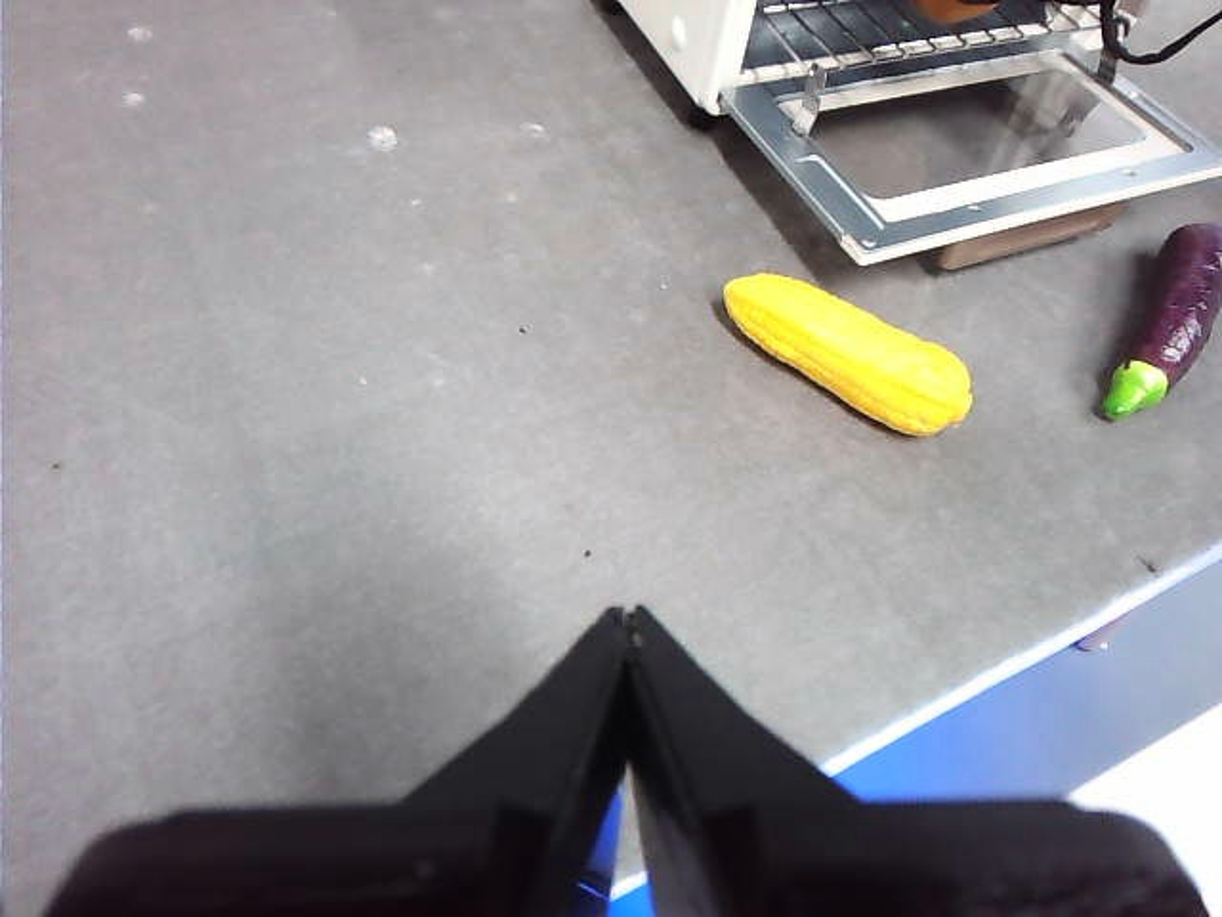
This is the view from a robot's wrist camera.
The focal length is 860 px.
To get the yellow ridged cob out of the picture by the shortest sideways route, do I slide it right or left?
right
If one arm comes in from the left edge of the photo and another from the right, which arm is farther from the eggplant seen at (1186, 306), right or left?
left
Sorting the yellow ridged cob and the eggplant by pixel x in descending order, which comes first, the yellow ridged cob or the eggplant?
the eggplant
